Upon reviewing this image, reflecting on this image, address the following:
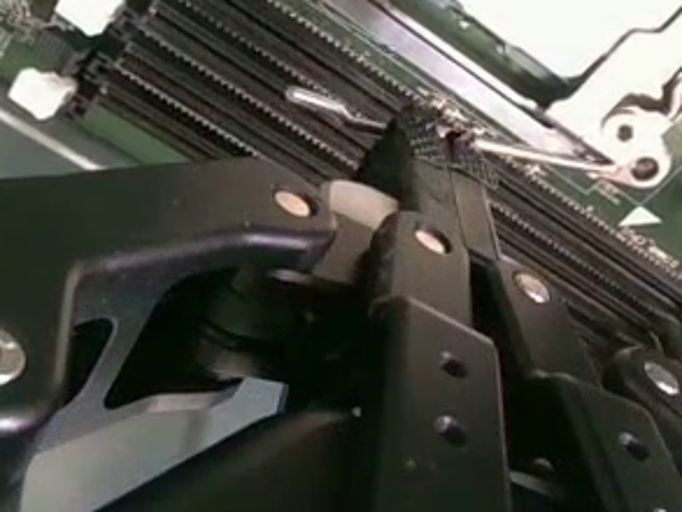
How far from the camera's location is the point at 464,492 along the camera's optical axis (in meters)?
0.076

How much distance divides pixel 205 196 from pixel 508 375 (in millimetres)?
40

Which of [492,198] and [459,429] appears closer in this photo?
[459,429]

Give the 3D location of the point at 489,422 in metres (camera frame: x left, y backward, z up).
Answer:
(-0.014, -0.087, -0.016)

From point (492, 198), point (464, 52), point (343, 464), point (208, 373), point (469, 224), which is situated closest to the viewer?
point (343, 464)

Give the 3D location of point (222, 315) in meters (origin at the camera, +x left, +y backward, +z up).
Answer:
(0.014, -0.108, -0.007)

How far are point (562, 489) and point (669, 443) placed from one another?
0.075 feet

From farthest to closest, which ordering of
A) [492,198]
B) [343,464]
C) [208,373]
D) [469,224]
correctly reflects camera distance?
[492,198] > [469,224] > [208,373] > [343,464]

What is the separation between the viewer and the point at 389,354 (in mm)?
90

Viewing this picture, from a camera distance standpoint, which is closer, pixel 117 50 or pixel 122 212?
pixel 122 212

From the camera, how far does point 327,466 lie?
8.2cm

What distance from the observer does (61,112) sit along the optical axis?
18.7 centimetres

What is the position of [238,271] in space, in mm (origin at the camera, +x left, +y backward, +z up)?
(12, -106, -2)

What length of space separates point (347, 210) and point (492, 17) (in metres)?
0.056

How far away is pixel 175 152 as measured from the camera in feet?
0.624

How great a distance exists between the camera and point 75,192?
0.094m

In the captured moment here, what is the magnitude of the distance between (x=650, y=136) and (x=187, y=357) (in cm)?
10.8

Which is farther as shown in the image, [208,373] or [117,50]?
[117,50]

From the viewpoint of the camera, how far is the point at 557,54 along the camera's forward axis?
16.3cm

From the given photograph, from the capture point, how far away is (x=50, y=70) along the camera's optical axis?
6.59 inches

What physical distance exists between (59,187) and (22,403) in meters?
0.030

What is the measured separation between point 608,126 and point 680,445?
0.269ft

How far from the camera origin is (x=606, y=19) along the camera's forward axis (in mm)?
159
